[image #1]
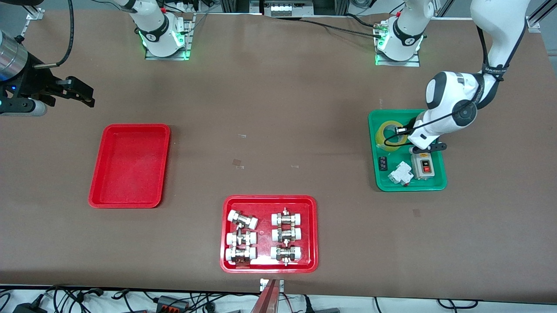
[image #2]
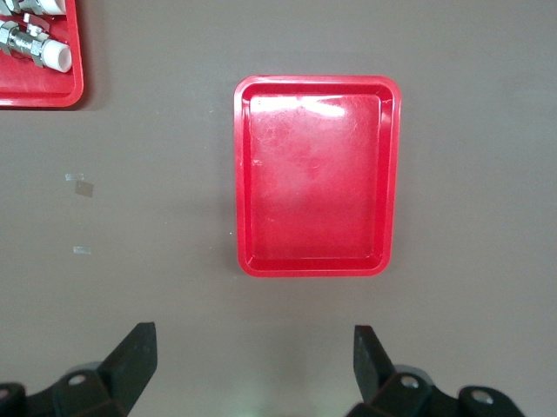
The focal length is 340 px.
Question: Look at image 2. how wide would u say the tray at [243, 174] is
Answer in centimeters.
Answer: About 26.7 cm.

